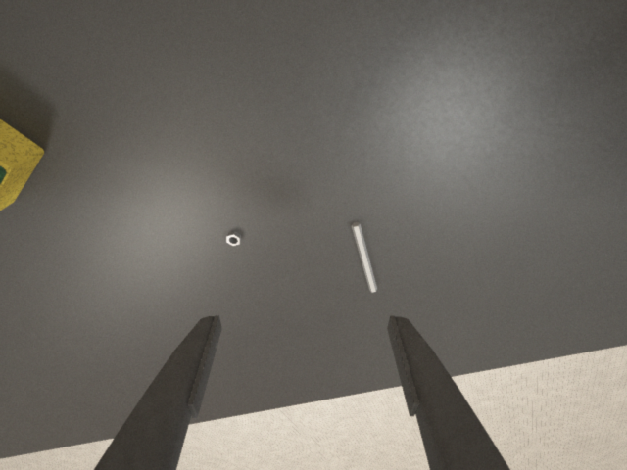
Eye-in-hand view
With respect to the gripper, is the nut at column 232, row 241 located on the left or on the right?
Left.
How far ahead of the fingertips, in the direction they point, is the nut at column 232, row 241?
9.9 cm.
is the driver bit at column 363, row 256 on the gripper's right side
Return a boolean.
True
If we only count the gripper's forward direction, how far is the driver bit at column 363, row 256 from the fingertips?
9.2 cm.
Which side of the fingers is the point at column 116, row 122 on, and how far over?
Left by 11.6 cm.
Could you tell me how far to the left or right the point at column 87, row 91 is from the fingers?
Left by 12.6 cm.
